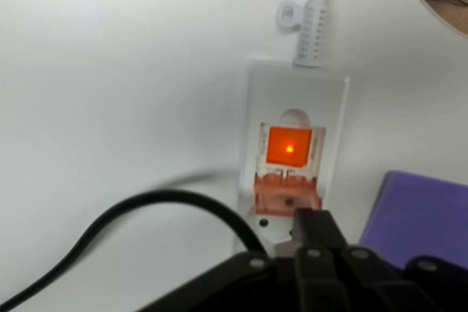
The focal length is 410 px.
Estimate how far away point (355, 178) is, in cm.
25.8
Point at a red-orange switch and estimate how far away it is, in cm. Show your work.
Pixel: (289, 139)
Opposite edges: (268, 144), (309, 148)
Apparent span = sqrt((309 - 268)^2 + (148 - 144)^2) = 41 px
Real span ≈ 2.1 cm
Distance = focal length * real span / apparent span = 410 * 2.1 / 41 = 21.0 cm
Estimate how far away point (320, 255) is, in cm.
12.6
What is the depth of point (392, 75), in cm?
23.2
